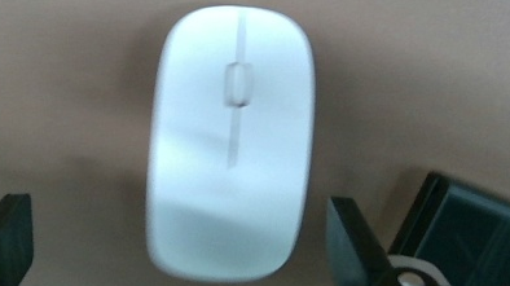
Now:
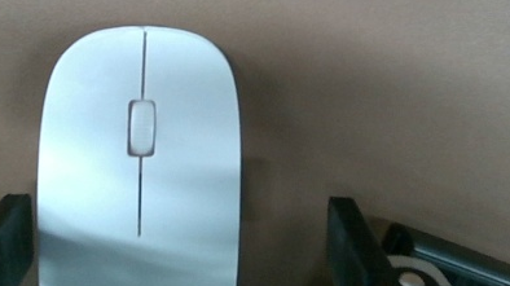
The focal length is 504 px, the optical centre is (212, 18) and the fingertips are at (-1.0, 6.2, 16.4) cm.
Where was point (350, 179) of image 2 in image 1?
[395, 139]
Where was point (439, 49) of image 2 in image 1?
[472, 30]
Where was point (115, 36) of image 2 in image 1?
[218, 12]
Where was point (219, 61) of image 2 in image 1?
[299, 36]
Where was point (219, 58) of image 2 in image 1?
[299, 34]
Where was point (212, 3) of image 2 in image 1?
out of view
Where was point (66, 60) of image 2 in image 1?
[179, 30]
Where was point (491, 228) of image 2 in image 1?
out of view
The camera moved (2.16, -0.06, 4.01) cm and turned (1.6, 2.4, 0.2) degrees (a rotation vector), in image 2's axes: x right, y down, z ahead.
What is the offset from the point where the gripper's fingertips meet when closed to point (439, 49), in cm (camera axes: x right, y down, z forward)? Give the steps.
Match in image 1: (472, 30)
Lens distortion: small
Corrected for the turn = (472, 30) rotated by (-1.6, -2.4, -0.2) degrees = (446, 43)
Parallax in x = 446 - 439 = 7 px, too small to triangulate
Depth by eye ≈ 16.7 cm
Right of the camera = (x - centre x) · depth / focal length = (439 - 212) · 16.7 / 504 = 7.5 cm
Down from the camera = (y - centre y) · depth / focal length = (49 - 18) · 16.7 / 504 = 1.0 cm
Offset = (right, down, depth) - fingertips = (7.5, 1.0, 16.7) - (-1.0, 6.2, 16.4) = (8.5, -5.2, 0.3) cm
Would closing now pinch that exact spot? no
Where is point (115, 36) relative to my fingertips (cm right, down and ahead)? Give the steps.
Match in image 1: (218, 12)
Lens distortion: small
Corrected for the turn = (218, 12) rotated by (-1.6, -2.4, -0.2) degrees = (197, 26)
Parallax in x = 197 - 115 = 82 px
Pixels from centre = 197 - 212 = -15 px
Depth = (focal length · move right - pixels from centre · move ahead) / parallax = (504 · 2.16 - (-15) · 4.01) / 82 = (1088.64 - (-60.15)) / 82 = 1148.79 / 82 = 14.0 cm
Right of the camera = (x - centre x) · depth / focal length = (115 - 212) · 14.0 / 504 = -2.7 cm
Down from the camera = (y - centre y) · depth / focal length = (36 - 18) · 14.0 / 504 = 0.5 cm
Offset = (right, down, depth) - fingertips = (-2.7, 0.5, 14.0) - (-1.0, 6.2, 16.4) = (-1.7, -5.7, -2.4) cm
Would closing now pinch that exact spot? no
